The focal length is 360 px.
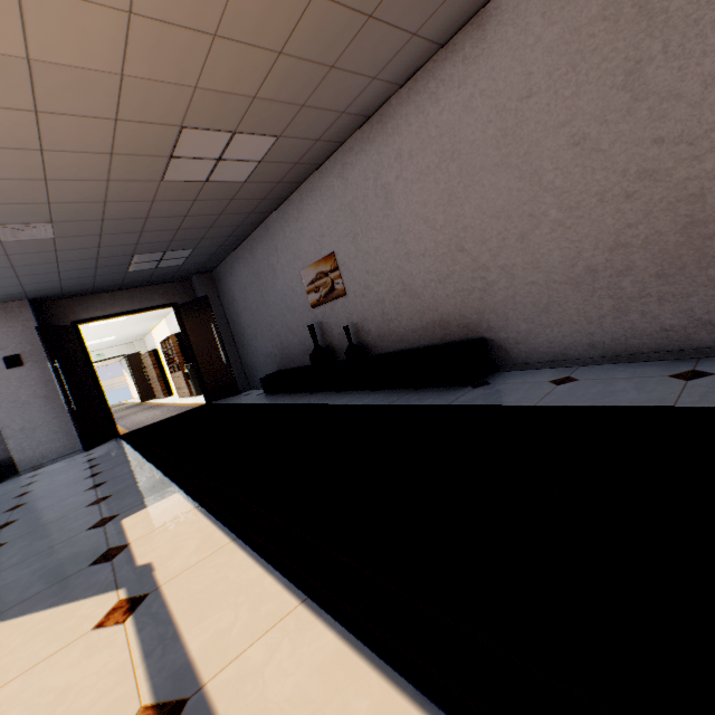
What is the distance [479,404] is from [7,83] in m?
3.88

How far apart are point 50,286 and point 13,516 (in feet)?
14.0

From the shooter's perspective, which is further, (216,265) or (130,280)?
(216,265)

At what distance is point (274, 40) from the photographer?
8.41 feet

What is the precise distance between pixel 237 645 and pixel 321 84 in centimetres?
392

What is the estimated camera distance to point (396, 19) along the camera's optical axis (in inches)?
106

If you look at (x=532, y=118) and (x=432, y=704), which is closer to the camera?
(x=432, y=704)

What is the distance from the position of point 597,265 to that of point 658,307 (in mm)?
514

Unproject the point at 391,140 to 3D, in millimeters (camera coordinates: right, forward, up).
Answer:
(365, 3830, 2328)

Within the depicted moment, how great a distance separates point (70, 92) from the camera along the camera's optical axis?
2482mm

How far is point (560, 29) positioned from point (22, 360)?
8756 millimetres

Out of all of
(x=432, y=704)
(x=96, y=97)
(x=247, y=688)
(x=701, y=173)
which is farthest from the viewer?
(x=96, y=97)

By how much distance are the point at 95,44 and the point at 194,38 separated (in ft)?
1.93

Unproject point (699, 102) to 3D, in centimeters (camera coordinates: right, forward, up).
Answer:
(206, 215, 154)

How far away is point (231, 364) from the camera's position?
873 cm

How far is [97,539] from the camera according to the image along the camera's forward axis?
2467mm

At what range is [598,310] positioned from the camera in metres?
2.86

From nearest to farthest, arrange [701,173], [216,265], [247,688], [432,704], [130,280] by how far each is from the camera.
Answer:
1. [432,704]
2. [247,688]
3. [701,173]
4. [130,280]
5. [216,265]

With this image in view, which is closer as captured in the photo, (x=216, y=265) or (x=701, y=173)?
(x=701, y=173)

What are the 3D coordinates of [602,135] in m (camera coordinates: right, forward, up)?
(1.74, 2.53, 1.57)

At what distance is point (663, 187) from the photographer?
2381mm

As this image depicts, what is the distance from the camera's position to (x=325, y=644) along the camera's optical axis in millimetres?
1113

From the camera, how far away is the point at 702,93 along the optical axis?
84.2 inches
